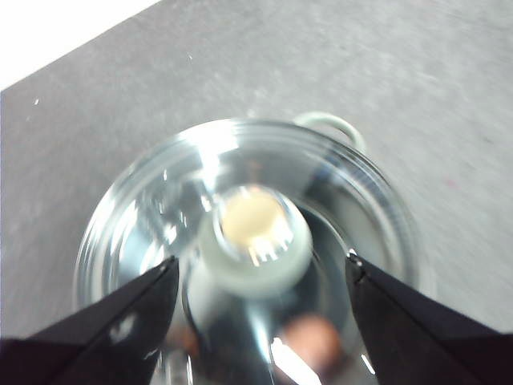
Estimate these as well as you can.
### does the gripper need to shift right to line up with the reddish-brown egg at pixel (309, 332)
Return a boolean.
True

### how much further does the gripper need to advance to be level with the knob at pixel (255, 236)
7.0 centimetres.

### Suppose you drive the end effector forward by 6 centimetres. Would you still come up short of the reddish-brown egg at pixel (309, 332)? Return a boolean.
True

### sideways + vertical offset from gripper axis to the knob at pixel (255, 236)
Left 0.4 centimetres / down 2.4 centimetres.

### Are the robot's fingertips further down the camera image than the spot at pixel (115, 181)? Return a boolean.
True.

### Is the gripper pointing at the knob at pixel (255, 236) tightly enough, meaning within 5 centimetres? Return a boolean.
True

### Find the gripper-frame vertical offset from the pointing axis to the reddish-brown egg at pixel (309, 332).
Down 14.3 centimetres.

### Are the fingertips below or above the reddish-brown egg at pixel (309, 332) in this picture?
Above.

